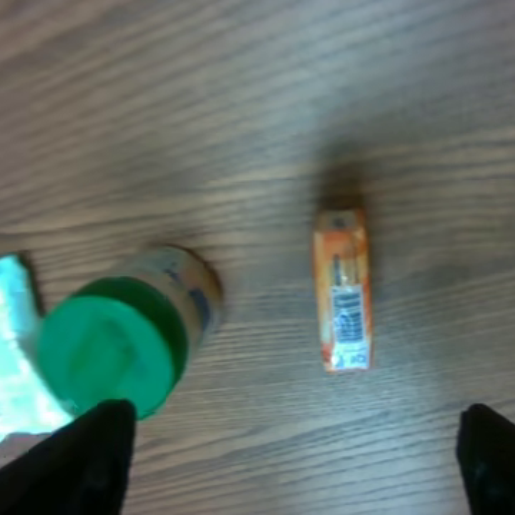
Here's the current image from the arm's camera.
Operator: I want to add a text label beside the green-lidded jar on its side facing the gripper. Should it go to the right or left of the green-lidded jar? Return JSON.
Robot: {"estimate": "right"}
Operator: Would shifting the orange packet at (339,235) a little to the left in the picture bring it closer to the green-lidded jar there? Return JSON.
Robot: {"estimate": "yes"}
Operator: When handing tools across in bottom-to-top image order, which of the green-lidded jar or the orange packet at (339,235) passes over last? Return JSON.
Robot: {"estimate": "the orange packet"}
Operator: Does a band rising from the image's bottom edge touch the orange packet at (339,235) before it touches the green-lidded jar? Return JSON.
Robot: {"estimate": "no"}
